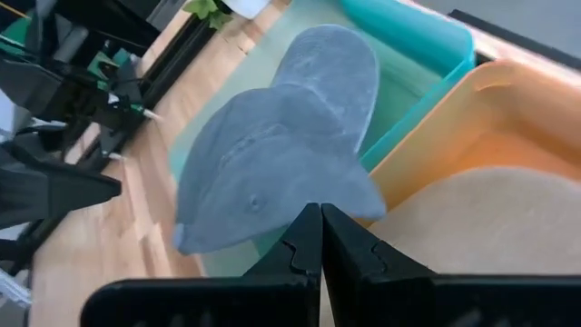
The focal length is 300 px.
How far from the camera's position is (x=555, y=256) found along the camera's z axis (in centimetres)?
13.3

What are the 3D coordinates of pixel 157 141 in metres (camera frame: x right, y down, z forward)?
(-0.229, -0.038, 0.490)

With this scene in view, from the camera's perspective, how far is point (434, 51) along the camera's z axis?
23.0 centimetres

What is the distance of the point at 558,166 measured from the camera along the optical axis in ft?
0.566

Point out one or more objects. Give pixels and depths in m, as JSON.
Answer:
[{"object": "orange bin", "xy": [434, 154], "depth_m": 0.205}]

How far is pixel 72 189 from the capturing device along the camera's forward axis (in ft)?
0.682

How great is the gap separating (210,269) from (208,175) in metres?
0.182

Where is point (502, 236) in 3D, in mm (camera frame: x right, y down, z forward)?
(103, 36, 145)

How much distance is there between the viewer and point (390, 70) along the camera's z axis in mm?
281

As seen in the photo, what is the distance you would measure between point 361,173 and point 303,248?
111mm

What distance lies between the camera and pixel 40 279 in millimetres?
564

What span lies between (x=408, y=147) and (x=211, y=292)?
18.5 cm

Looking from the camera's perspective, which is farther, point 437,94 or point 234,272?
point 234,272

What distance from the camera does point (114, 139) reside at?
53.9 centimetres

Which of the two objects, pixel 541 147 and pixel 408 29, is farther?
pixel 408 29

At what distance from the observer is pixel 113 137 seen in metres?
0.543

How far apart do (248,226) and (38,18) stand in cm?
60.9

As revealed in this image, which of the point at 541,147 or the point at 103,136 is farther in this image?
the point at 103,136
